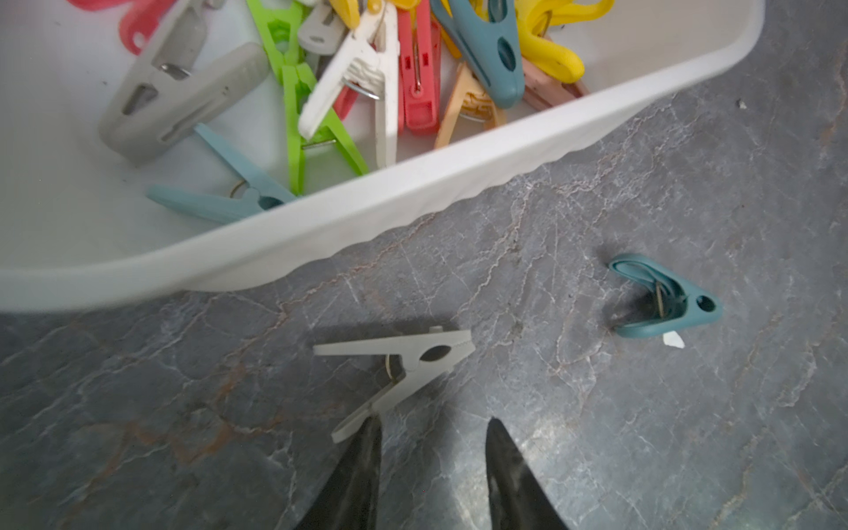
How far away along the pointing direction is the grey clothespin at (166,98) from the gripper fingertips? Roughly 0.047 m ahead of the tips.
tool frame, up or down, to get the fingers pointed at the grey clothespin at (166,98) It's up.
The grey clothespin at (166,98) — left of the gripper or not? Yes
